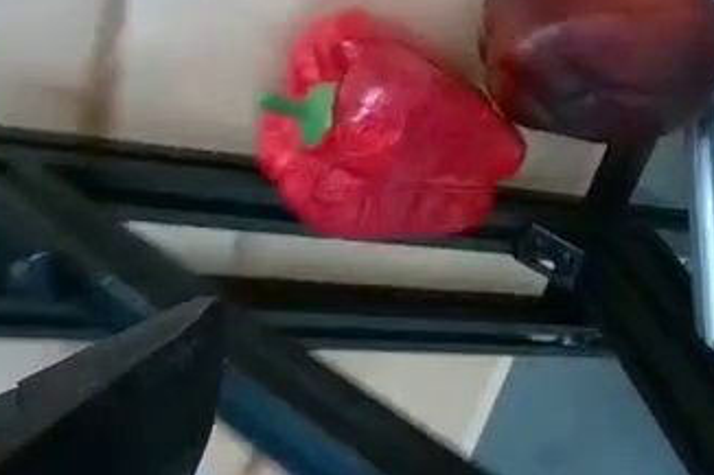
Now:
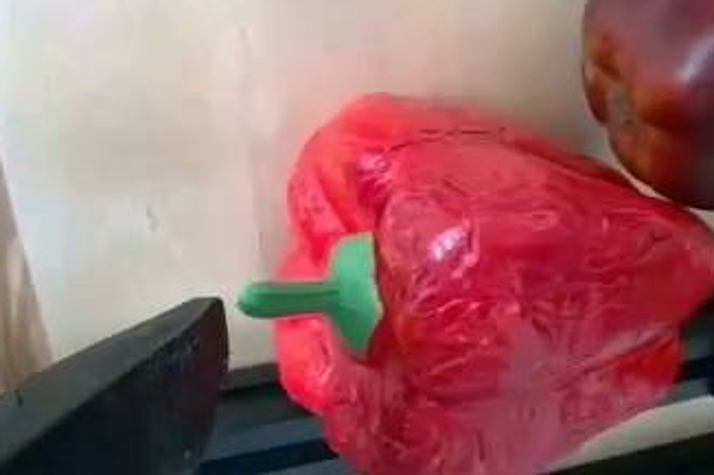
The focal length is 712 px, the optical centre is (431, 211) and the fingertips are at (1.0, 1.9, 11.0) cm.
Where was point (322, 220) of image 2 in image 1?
[308, 71]
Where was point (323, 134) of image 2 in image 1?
[324, 22]
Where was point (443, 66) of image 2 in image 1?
[404, 3]
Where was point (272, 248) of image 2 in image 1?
[274, 80]
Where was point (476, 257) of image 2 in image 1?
[387, 104]
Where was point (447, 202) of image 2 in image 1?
[380, 74]
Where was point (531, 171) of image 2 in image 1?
[426, 71]
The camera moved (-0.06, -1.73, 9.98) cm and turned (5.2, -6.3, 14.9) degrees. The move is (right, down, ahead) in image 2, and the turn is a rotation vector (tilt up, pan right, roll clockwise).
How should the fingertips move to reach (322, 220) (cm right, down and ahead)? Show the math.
Same point in image 1: (308, 71)
Lens distortion: small
Without the rotation = (308, 71) rotated by (-5.2, 6.3, -14.9) degrees = (365, 163)
Disparity in y = 163 - 220 = -57 px
Pixels from centre = 163 - 211 = -48 px
Depth = (focal length × move down - pixels from centre × move ahead) / disparity = (712 × (-1.73) - (-48) × 9.98) / (-57) = (-1231.76 - (-479.04)) / (-57) = -752.72 / (-57) = 13.2 cm
Right of the camera = (x - centre x) × depth / focal length = (322 - 431) × 13.2 / 712 = -2.0 cm
Down from the camera = (y - centre y) × depth / focal length = (220 - 211) × 13.2 / 712 = 0.2 cm
From the fingertips = (right, down, depth) - fingertips = (-2.0, 0.2, 13.2) - (1.0, 1.9, 11.0) = (-3.0, -1.7, 2.2) cm
If I closed now, would that point be between the fingertips? no
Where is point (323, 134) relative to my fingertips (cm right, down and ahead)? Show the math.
Same point in image 1: (324, 22)
Lens distortion: small
Without the rotation = (324, 22) rotated by (-5.2, 6.3, -14.9) degrees = (368, 114)
Disparity in x = 368 - 323 = 45 px
Pixels from centre = 368 - 431 = -63 px
Depth = (focal length × move right - pixels from centre × move ahead) / disparity = (712 × (-0.06) - (-63) × 9.98) / 45 = (-42.72 - (-628.74)) / 45 = 586.02 / 45 = 13.0 cm
Right of the camera = (x - centre x) × depth / focal length = (323 - 431) × 13.0 / 712 = -2.0 cm
Down from the camera = (y - centre y) × depth / focal length = (134 - 211) × 13.0 / 712 = -1.4 cm
From the fingertips = (right, down, depth) - fingertips = (-2.0, -1.4, 13.0) - (1.0, 1.9, 11.0) = (-3.0, -3.3, 2.0) cm
If I closed now, would that point be between the fingertips? no
